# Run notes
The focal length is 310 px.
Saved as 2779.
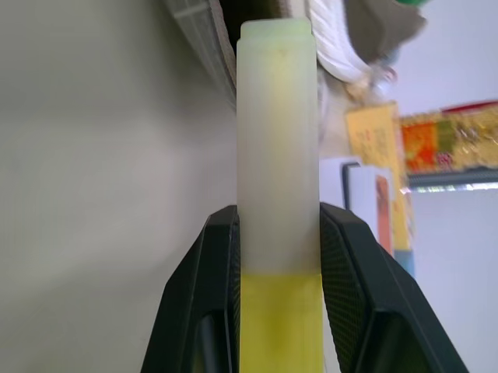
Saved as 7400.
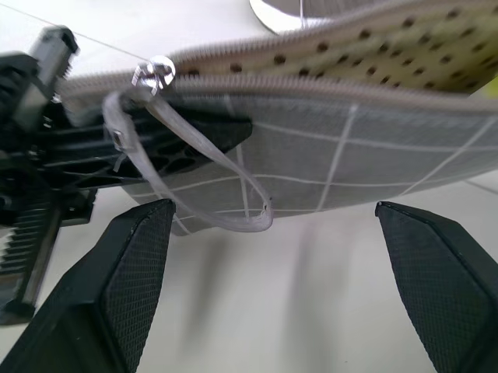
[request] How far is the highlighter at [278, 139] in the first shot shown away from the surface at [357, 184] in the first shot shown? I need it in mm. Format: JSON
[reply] {"answer_mm": 274}
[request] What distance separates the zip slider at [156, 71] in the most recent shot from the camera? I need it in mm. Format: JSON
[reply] {"answer_mm": 81}
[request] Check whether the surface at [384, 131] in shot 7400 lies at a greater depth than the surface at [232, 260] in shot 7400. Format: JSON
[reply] {"answer": false}
